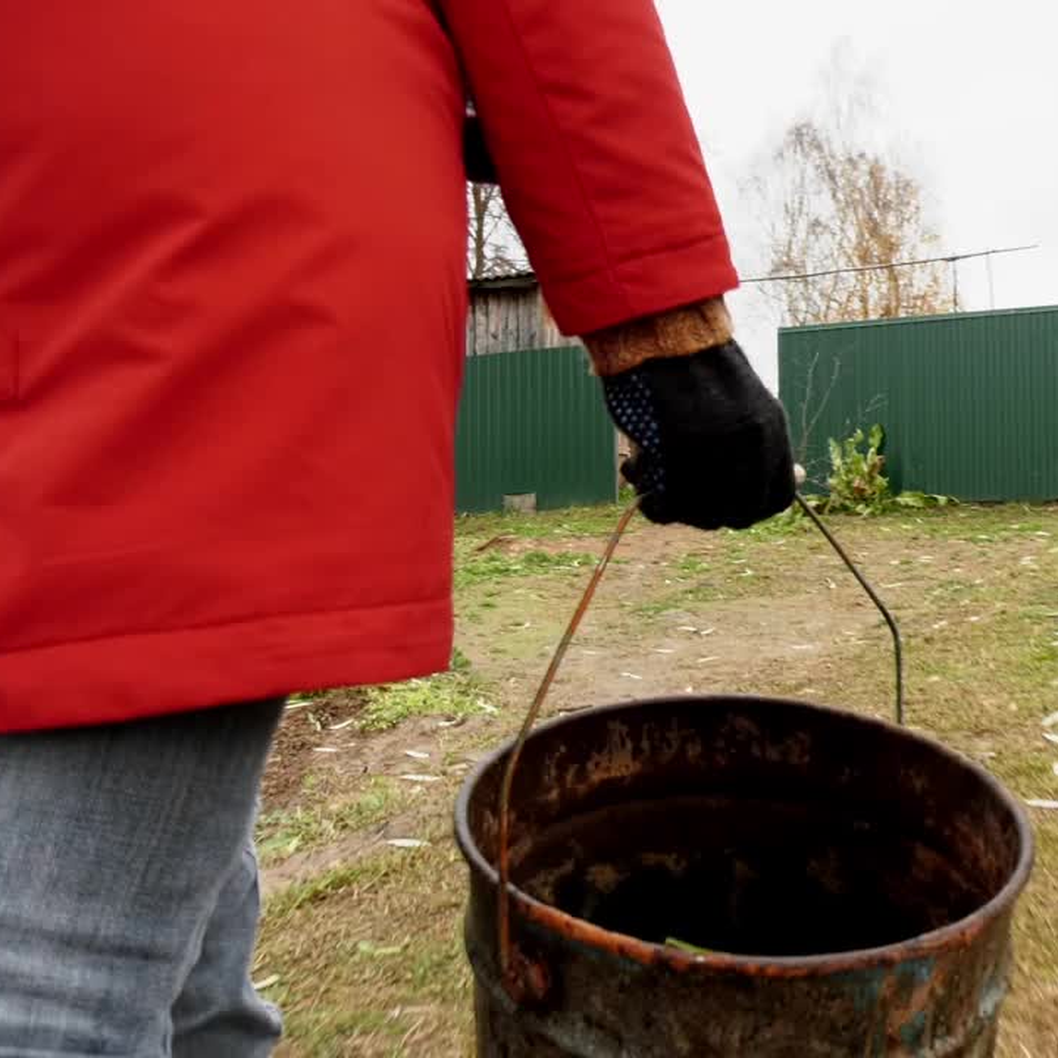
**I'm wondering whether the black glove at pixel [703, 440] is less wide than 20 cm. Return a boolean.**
True

